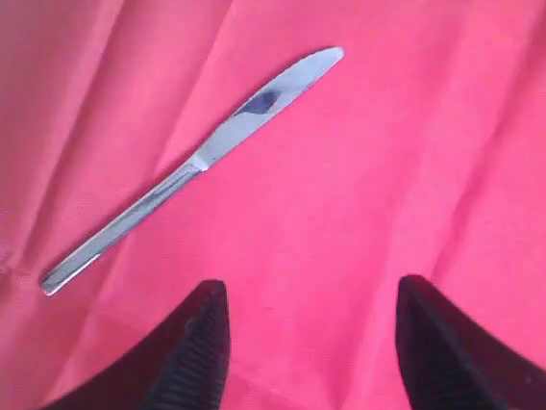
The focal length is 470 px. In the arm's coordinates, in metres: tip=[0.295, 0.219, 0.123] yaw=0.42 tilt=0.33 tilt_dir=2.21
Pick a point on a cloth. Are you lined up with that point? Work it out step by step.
Cloth: at (447, 156)
Spot straight below the gripper: (322, 233)
Offset right in the picture: about 0.067 m
Offset up in the picture: about 0.044 m
Picture right, in the arm's axes = (cos(yaw), sin(yaw)) = (cos(0.42), sin(0.42)) = (0.913, 0.408)
Picture up, in the arm's axes = (-sin(yaw), cos(yaw)) = (-0.408, 0.913)
Move = offset right * picture right + offset up * picture up = 0.067 * (0.913, 0.408) + 0.044 * (-0.408, 0.913) = (0.043, 0.068) m
Target = tip + move = (0.295, 0.219) + (0.043, 0.068) = (0.338, 0.287) m
Distance to move = sqrt(0.043^2 + 0.068^2) = 0.080 m
Lined up (within 0.02 m)? 0.080 >= 0.02, so no
